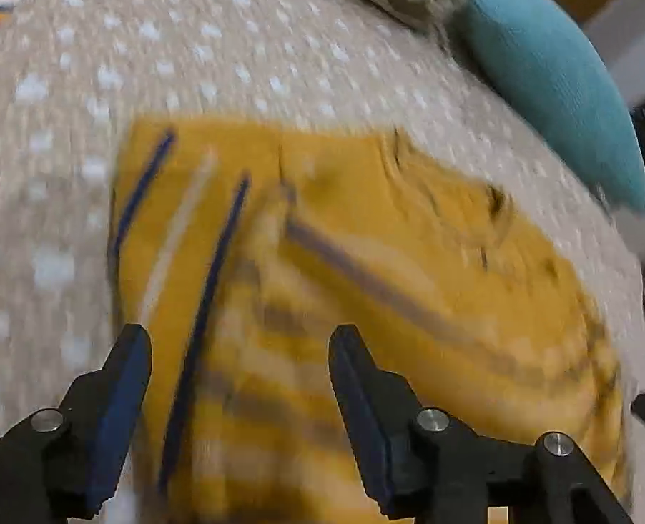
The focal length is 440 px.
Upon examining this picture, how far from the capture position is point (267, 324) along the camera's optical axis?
16.9cm

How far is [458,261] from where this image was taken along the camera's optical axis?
0.864 ft

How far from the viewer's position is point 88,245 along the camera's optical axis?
0.16 meters

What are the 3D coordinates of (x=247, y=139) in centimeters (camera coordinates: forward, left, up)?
(21.5, 3.7, 6.2)

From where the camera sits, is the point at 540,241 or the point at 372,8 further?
the point at 372,8

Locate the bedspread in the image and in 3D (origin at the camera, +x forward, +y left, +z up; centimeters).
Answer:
[116,57], at (20.7, 11.2, 11.4)

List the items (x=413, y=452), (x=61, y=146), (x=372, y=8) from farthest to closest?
(x=372, y=8) > (x=61, y=146) > (x=413, y=452)

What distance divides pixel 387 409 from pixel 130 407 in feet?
0.18

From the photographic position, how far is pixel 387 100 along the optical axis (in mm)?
352

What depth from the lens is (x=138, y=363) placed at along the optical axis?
0.10 meters

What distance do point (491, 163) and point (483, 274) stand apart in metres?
0.19

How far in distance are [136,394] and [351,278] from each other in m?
0.11

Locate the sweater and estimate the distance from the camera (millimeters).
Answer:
(388, 314), 189 millimeters

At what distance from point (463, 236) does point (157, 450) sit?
236 mm

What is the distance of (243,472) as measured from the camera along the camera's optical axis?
13.9 centimetres

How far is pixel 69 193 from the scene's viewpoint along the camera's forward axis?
16.3 cm

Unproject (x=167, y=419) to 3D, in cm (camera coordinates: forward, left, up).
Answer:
(14.0, 5.2, -5.6)

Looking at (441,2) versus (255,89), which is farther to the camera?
(441,2)

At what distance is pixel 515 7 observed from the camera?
0.41 metres
